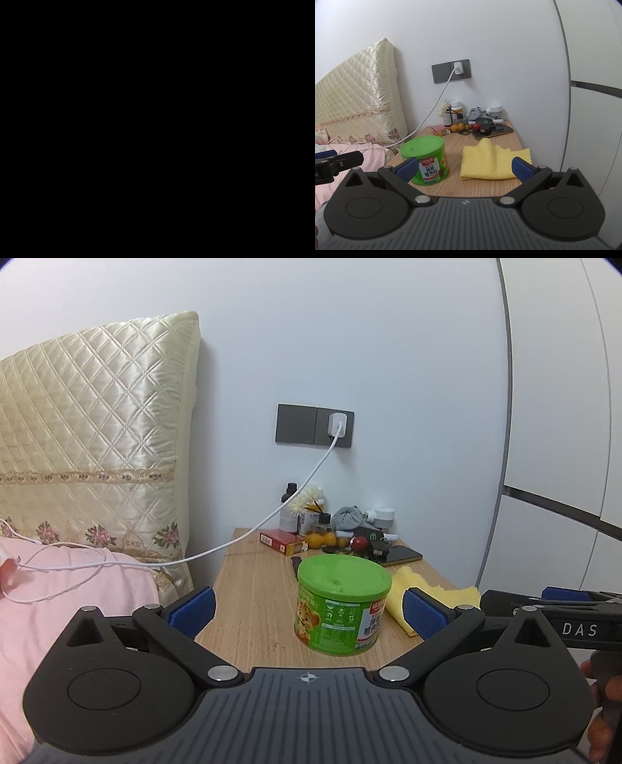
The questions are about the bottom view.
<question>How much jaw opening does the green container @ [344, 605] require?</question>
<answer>roughly 0.092 m</answer>
